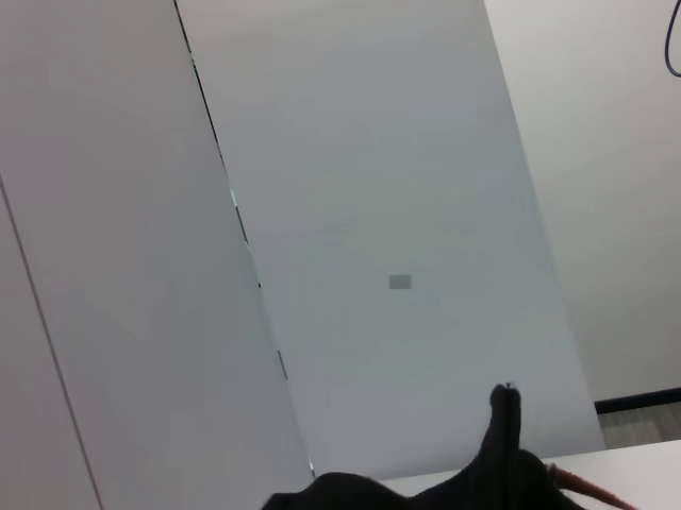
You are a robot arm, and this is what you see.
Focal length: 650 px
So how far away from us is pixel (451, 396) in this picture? 0.894 m
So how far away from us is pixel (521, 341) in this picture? 0.864 m
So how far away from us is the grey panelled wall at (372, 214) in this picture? 0.889 m
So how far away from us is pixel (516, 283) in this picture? 0.857 m
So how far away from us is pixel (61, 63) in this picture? 0.623 m
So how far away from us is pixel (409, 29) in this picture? 0.851 m
